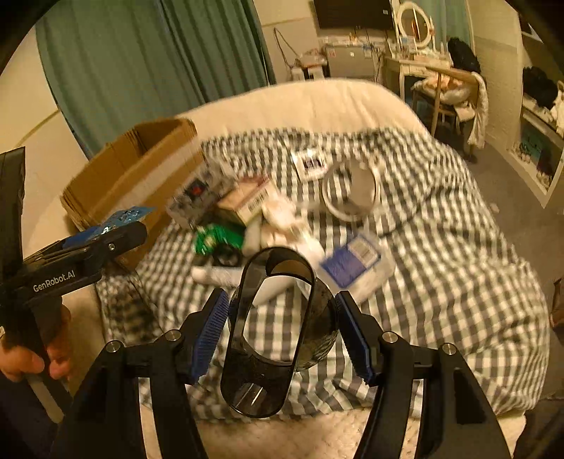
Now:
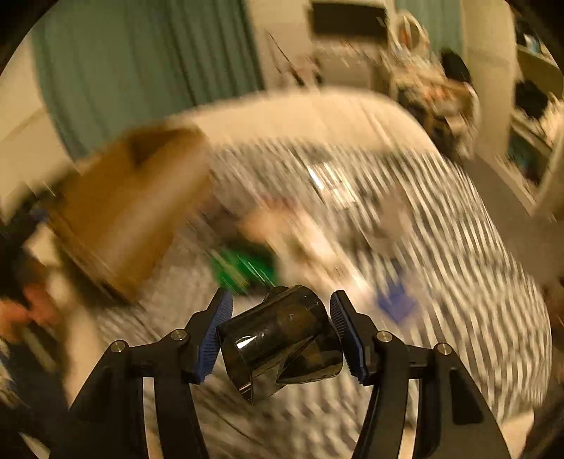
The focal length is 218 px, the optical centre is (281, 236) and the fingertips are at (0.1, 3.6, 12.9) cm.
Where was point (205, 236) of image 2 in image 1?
[193, 214]
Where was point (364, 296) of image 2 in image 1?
[315, 259]
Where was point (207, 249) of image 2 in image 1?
[194, 225]
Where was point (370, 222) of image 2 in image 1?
[342, 196]
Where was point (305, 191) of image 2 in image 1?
[285, 172]
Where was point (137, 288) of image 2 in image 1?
[134, 258]
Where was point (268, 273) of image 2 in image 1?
[239, 243]
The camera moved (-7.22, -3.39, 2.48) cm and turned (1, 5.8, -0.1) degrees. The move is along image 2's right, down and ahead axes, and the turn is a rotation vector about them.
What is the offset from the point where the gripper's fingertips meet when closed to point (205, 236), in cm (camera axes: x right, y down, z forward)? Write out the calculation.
In image 1: (193, 214)
Lens distortion: too large to triangulate
Depth: about 27.0 cm
Right of the camera: about -9.9 cm
Down from the camera: about 0.0 cm
From the fingertips = (right, down, depth) - fingertips = (-9.9, 0.0, 27.0) - (0.1, 3.6, 12.9) = (-10.0, -3.6, 14.1) cm
Would closing now pinch that exact spot? no
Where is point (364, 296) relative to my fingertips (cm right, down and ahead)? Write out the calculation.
In image 1: (315, 259)
Lens distortion: too large to triangulate
Depth: about 20.6 cm
Right of the camera: about 8.5 cm
Down from the camera: about 6.1 cm
From the fingertips = (right, down, depth) - fingertips = (8.5, 6.1, 20.6) - (0.1, 3.6, 12.9) = (8.4, 2.5, 7.7) cm
Would closing now pinch that exact spot? no
